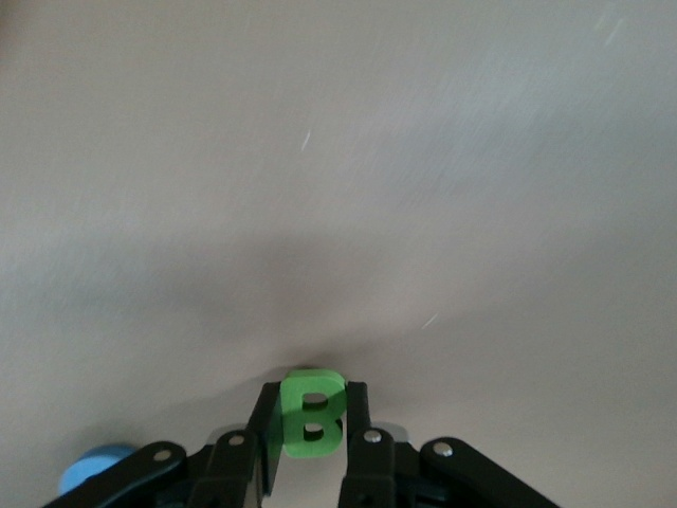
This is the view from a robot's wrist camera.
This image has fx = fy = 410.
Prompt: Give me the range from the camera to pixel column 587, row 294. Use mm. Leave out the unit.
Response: 171

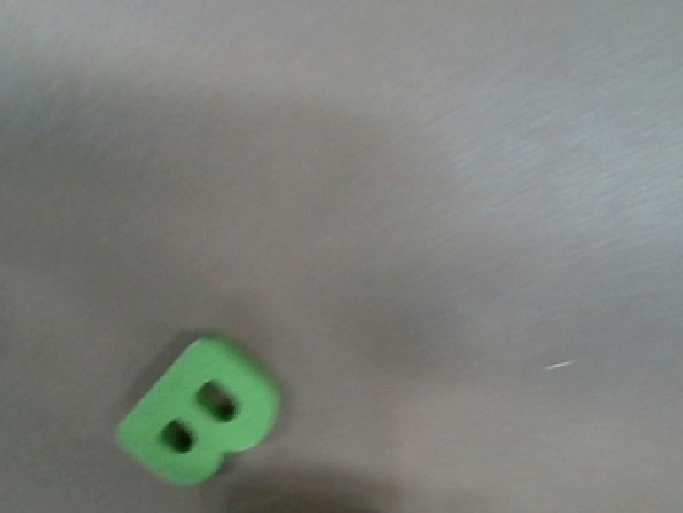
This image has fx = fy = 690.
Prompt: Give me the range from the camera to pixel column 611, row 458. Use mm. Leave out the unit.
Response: 151

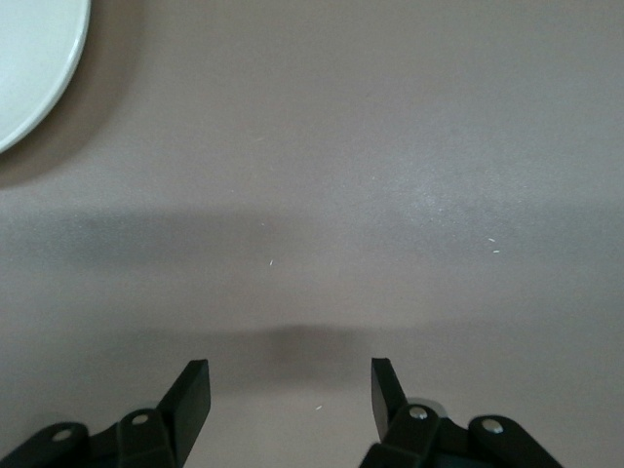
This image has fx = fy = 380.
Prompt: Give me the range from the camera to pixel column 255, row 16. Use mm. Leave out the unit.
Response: 205

